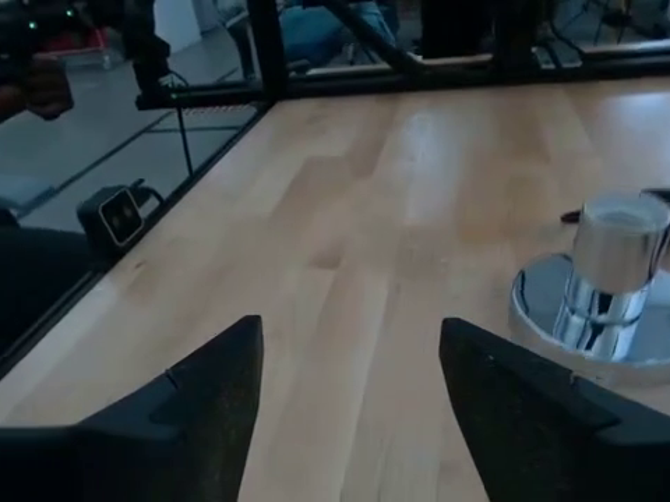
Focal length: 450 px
Query: whats closer to the camera the spot at <600, 115> or the spot at <376, 378>
Reply in plain English.
Result: In the depth comparison of the spot at <600, 115> and the spot at <376, 378>, the closer one is the spot at <376, 378>.
Query: What distance is there between the spot at <282, 373> and the spot at <376, 378>, in metres? Reply in plain English.
Result: In the real scene, the spot at <282, 373> and the spot at <376, 378> are separated by 0.055 metres, point to point.
Query: The spot at <392, 371> closer than 0.5 metres to the lens? (Y/N)
Result: Y
